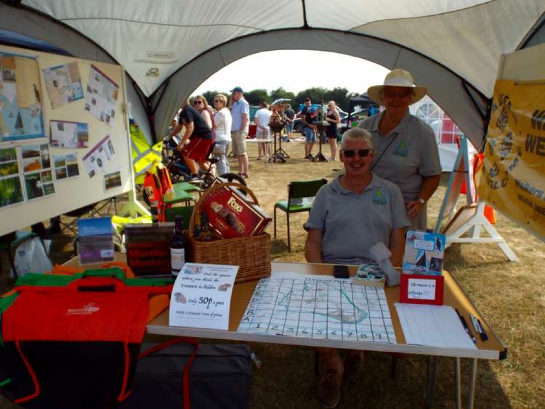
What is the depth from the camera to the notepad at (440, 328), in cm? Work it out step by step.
Edges: (395, 304), (475, 349)
Actual span parallel to the image plane ≈ 31.8 cm
Span in the image = √((475 − 395)² + (349 − 304)²) = 92 px
Focal length ≈ 410 px
Depth = focal length × actual span ÷ span in the image = 410 × 31.8 ÷ 92 = 141.7 cm
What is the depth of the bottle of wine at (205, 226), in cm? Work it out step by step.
Edges: (201, 212), (211, 240)
Actual span parallel to the image plane ≈ 12.1 cm
Span in the image = √((211 − 201)² + (240 − 212)²) = 30 px
Depth = focal length × actual span ÷ span in the image = 410 × 12.1 ÷ 30 = 165.4 cm
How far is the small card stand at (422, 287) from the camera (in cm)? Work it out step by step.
Edges: (399, 289), (444, 289)
Actual span parallel to the image plane ≈ 16.8 cm
Span in the image = 444 − 399 = 45 px
Depth = focal length × actual span ÷ span in the image = 410 × 16.8 ÷ 45 = 153.1 cm
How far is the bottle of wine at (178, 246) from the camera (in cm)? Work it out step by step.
Edges: (177, 216), (177, 274)
Actual span parallel to the image plane ≈ 23.7 cm
Span in the image = 274 − 216 = 58 px
Depth = focal length × actual span ÷ span in the image = 410 × 23.7 ÷ 58 = 167.5 cm
